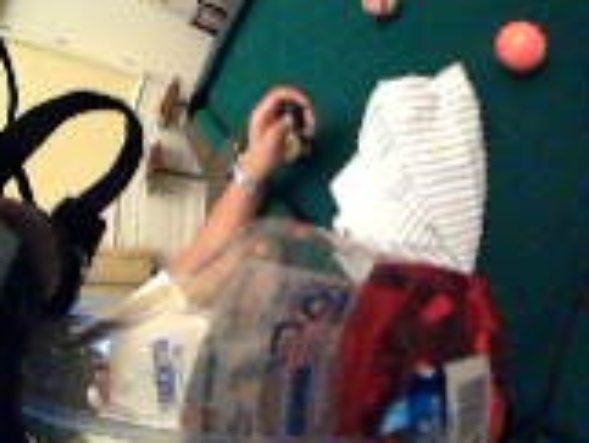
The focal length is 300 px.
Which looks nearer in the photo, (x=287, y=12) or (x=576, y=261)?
(x=576, y=261)

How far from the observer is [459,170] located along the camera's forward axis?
25.9 centimetres

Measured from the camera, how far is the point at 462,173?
0.258 m

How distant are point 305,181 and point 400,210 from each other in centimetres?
22.5

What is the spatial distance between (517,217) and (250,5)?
1015 millimetres

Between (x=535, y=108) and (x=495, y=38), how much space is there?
11.2cm

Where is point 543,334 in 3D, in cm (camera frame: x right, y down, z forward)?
(23.6, 12.8, 21.6)

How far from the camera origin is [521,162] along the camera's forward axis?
0.245 meters

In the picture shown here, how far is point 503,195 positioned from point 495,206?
0.014 meters

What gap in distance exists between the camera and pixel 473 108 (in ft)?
0.811

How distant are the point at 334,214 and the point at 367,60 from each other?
9.94 inches

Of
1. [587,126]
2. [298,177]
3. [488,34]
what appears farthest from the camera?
[298,177]

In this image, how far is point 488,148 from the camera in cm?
27.5

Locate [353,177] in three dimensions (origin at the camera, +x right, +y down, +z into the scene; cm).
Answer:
(7.5, -5.6, 37.9)

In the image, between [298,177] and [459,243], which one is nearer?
[459,243]

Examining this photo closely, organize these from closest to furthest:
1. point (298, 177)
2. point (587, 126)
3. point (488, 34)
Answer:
point (587, 126) → point (488, 34) → point (298, 177)

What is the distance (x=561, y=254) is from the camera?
21.0 cm

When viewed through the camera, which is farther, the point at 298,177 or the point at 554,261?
the point at 298,177

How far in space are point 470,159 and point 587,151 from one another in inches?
5.09

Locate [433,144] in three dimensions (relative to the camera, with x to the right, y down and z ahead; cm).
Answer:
(13.7, -7.5, 26.8)

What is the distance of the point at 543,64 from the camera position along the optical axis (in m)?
0.216

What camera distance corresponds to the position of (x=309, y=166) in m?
0.502

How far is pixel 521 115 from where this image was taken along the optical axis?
0.243 m
